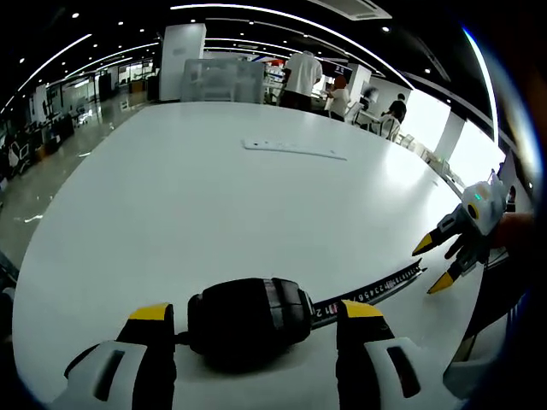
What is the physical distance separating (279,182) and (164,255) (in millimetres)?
222

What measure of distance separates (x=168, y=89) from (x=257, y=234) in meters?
5.732

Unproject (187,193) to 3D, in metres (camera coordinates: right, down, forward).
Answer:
(-0.114, -0.034, 0.257)

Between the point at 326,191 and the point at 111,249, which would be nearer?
the point at 111,249

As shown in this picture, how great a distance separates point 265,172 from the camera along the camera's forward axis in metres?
0.334

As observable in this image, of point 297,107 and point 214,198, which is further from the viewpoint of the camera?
point 297,107

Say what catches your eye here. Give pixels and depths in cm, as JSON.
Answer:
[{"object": "tape measure case", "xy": [249, 325], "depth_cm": 7.0}]

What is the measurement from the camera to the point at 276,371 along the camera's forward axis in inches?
4.64

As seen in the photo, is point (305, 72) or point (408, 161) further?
point (305, 72)

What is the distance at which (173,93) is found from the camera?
3.905 m

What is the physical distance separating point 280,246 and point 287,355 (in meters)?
0.128

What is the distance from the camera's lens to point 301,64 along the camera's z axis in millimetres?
2113

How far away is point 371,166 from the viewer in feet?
1.633

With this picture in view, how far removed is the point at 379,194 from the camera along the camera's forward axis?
1.224 feet

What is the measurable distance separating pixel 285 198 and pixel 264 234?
86 millimetres

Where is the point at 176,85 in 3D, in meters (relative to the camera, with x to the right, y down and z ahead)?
(-2.488, -3.726, 3.788)

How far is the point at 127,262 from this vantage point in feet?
0.530

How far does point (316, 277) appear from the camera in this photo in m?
0.197
